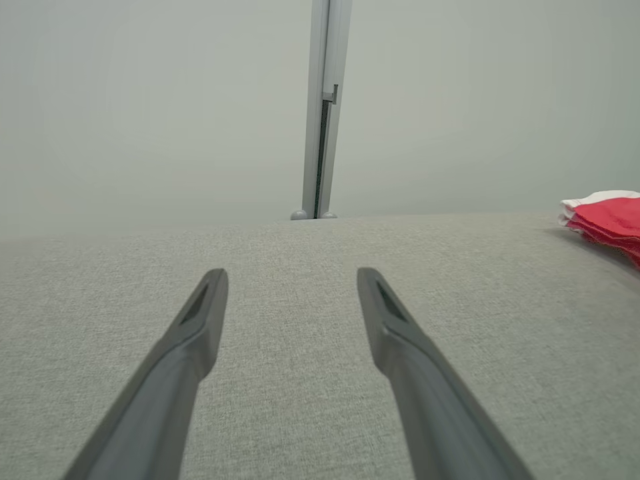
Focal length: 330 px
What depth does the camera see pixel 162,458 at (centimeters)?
5.5 cm
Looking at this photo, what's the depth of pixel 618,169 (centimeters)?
86.9 cm
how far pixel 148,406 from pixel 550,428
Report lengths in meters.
0.220 m
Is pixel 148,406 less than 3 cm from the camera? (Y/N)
N
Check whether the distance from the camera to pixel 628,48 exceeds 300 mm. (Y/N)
Y
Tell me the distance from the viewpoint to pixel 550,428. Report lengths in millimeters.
183 mm
